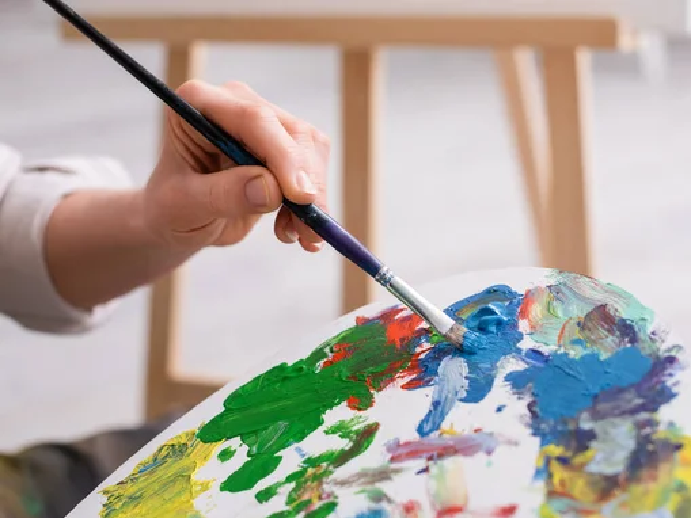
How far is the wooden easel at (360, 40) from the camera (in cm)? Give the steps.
Edge pixels: (106, 33), (634, 33)
Actual size ≈ 33.3 cm
Size in the image = 634 − 106 = 528 px
Focal length ≈ 1790 px
Distance from the camera = focal length × actual size ÷ size in the image = 1790 × 33.3 ÷ 528 = 112.9 cm
